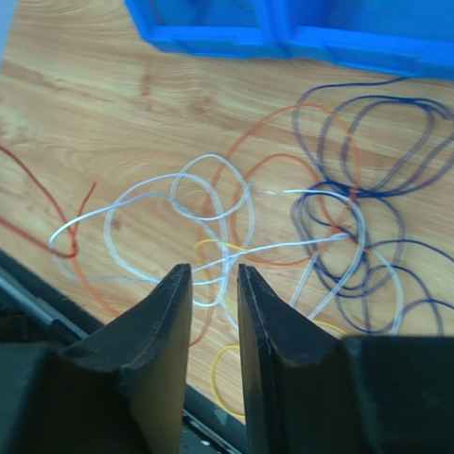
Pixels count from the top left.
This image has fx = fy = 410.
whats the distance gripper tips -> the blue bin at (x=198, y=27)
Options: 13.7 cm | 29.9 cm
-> 29.9 cm
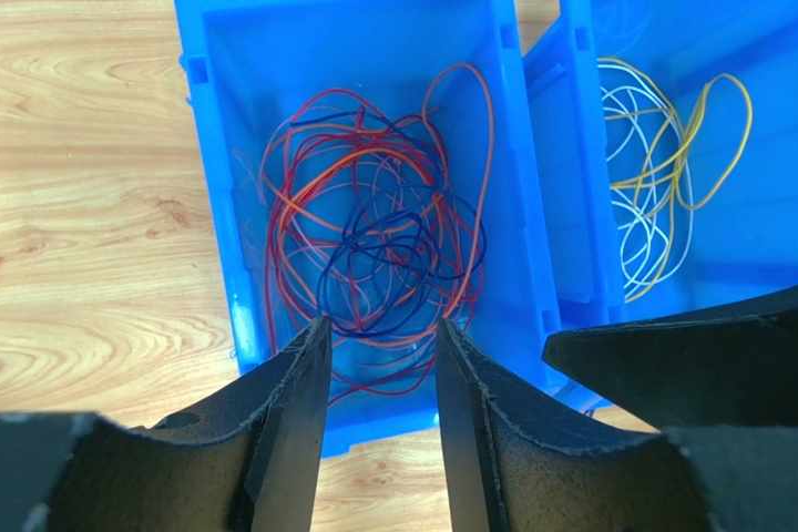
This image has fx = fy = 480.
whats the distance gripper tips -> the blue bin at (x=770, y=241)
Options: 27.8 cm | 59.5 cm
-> 27.8 cm
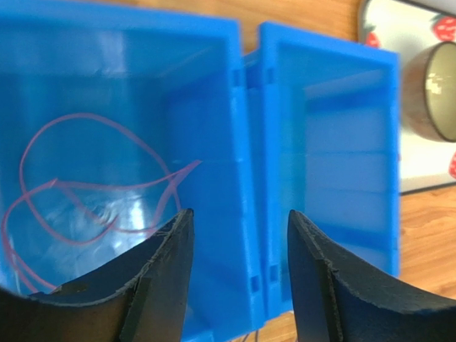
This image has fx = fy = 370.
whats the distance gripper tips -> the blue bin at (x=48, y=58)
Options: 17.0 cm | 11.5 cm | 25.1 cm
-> 17.0 cm
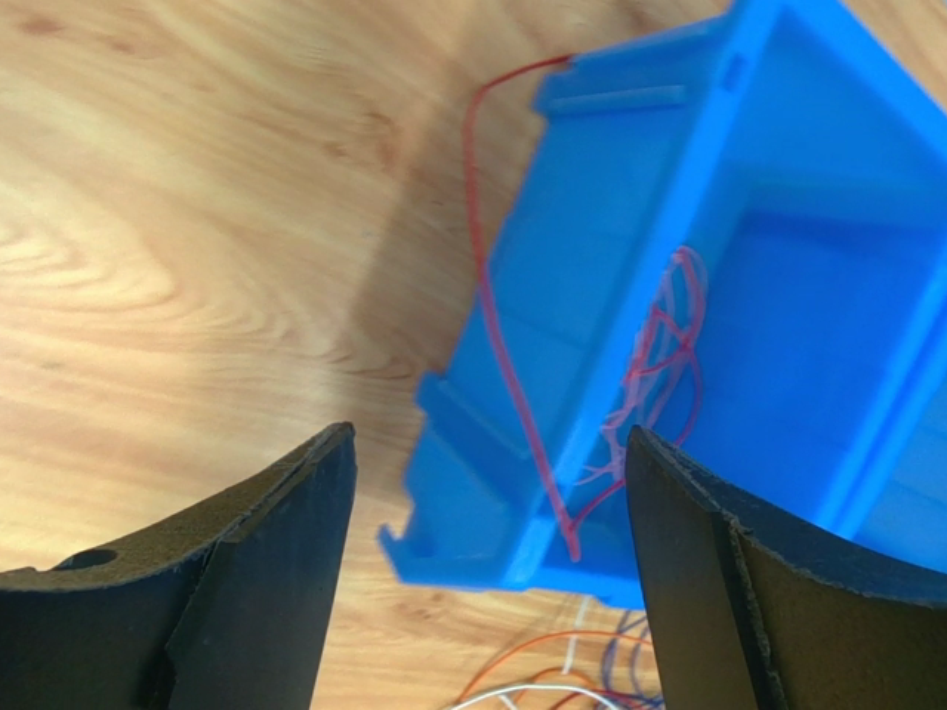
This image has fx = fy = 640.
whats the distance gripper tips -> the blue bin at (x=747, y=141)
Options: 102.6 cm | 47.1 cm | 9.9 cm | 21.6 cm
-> 21.6 cm
